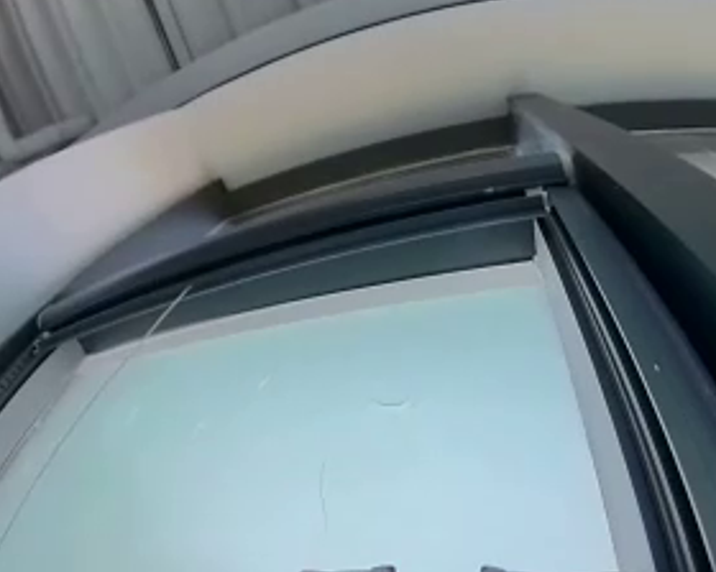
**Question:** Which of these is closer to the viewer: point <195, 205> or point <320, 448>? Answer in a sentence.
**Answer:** The nearer one is point <320, 448>.

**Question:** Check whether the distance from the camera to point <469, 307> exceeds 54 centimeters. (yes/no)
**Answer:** No

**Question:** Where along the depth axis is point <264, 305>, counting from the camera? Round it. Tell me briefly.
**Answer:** 52 centimeters.

